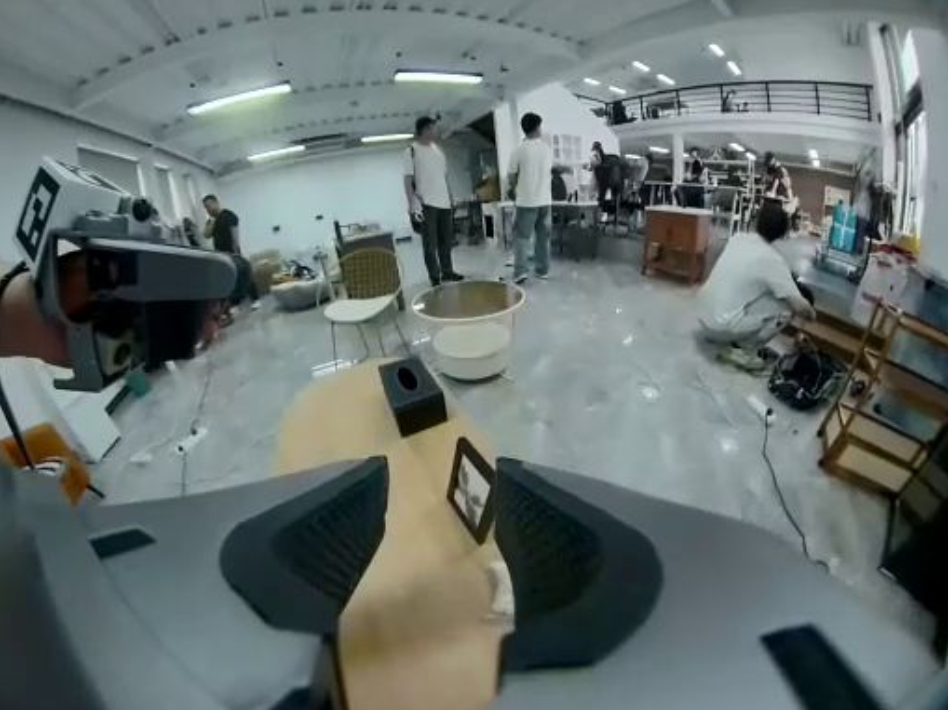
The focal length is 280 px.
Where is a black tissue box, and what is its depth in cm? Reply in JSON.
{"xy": [429, 410], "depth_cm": 64.2}
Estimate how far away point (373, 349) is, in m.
2.04
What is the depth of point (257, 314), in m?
3.11
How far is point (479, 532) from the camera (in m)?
0.39
